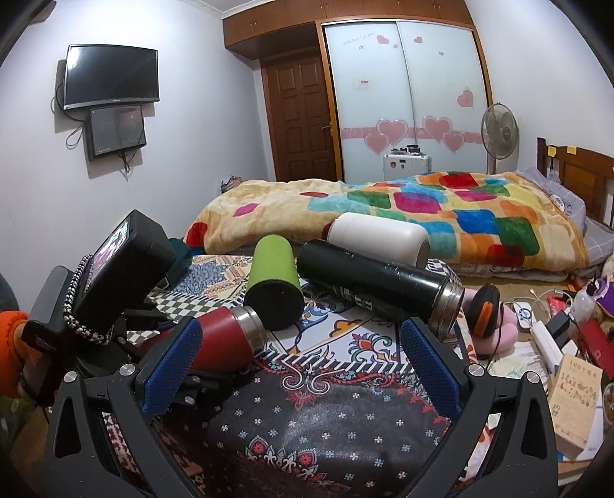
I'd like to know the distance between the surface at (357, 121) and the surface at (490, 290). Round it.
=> 196cm
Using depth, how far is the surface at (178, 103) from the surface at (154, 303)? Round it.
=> 187cm
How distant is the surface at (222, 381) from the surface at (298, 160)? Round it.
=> 289cm
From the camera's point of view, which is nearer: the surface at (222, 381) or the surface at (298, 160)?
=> The surface at (222, 381)
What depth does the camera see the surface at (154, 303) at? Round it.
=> 21cm
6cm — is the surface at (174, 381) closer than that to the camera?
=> No
